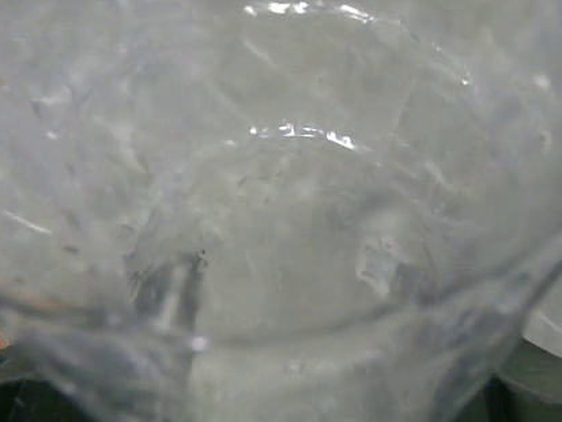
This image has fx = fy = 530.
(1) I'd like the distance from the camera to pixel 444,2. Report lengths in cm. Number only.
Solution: 44.7
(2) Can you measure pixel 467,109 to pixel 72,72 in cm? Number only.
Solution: 34.1
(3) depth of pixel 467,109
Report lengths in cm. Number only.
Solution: 40.9
